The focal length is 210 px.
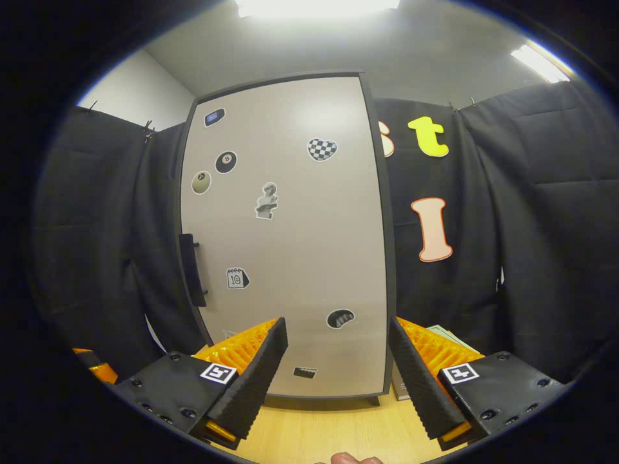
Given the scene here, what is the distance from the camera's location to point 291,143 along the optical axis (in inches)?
11.68

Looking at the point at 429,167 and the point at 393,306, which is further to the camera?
the point at 429,167

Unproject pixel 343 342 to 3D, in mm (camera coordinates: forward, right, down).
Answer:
(310, 53, 219)

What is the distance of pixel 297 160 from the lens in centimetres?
29.7

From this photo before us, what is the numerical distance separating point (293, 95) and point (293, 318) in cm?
44.0

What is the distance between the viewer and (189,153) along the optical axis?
1.036ft

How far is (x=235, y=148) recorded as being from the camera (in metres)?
0.306

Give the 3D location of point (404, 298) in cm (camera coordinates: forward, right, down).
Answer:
(75.6, 39.2, 32.0)

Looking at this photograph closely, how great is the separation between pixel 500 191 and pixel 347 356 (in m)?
0.875

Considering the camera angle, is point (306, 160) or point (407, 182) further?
point (407, 182)

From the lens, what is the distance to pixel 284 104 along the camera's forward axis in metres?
0.295

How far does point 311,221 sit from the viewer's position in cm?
29.9

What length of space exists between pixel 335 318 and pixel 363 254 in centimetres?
12.8

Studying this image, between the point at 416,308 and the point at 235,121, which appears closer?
the point at 235,121

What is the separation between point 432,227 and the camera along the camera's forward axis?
751mm

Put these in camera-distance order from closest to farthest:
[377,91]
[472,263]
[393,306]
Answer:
[393,306] → [472,263] → [377,91]

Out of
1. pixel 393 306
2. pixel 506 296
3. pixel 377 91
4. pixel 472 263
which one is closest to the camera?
pixel 393 306

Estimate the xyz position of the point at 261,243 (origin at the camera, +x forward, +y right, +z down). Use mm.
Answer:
(307, -73, 20)

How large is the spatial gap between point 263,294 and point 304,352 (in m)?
0.150

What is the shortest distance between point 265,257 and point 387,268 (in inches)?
7.33

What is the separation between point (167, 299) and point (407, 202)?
126.5cm

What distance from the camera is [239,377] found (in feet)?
0.219

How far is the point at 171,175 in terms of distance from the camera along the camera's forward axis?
891 millimetres
